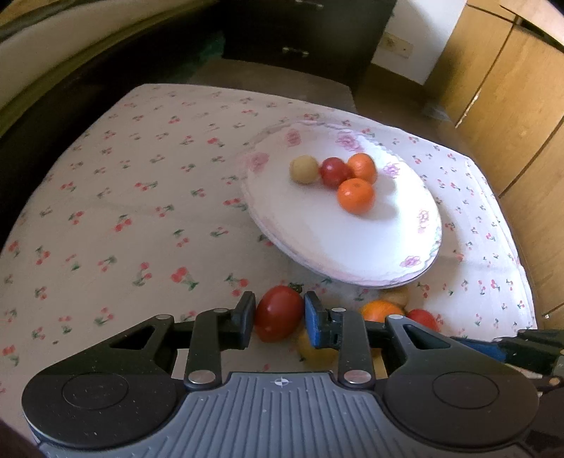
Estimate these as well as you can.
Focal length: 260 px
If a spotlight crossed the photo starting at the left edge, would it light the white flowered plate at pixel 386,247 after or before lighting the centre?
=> after
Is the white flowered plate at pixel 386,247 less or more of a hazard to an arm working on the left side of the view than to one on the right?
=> less
